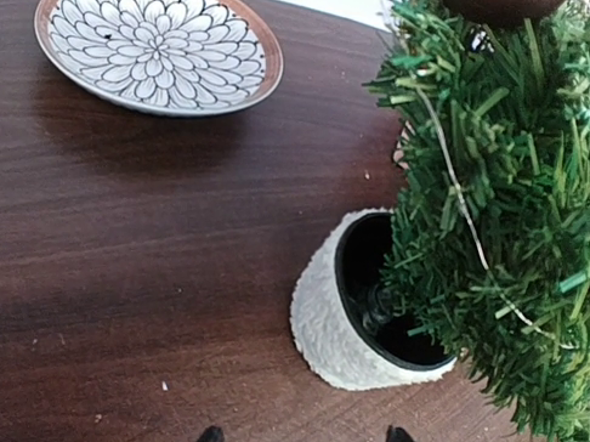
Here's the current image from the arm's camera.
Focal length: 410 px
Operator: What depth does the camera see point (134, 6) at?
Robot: Around 32.3 cm
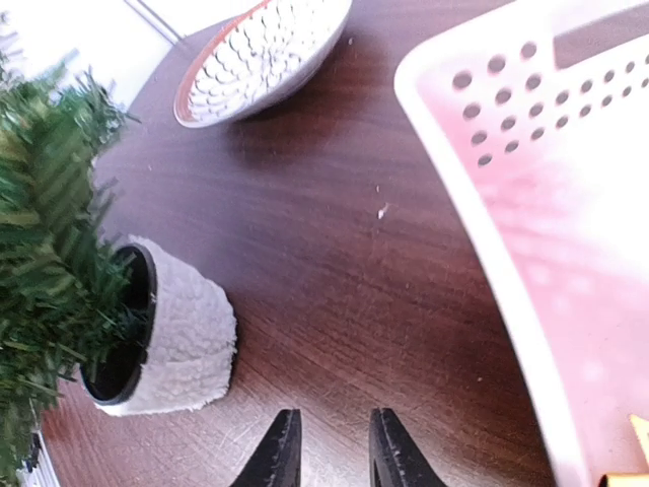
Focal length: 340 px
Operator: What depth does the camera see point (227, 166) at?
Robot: Around 27.5 cm
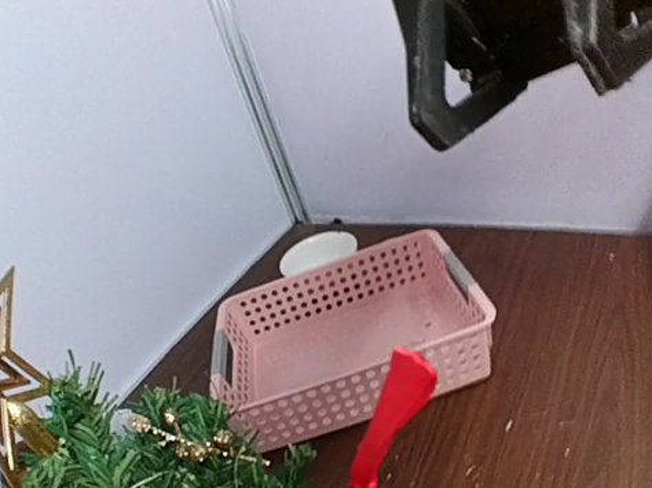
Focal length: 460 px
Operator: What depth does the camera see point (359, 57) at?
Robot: Around 73.2 cm
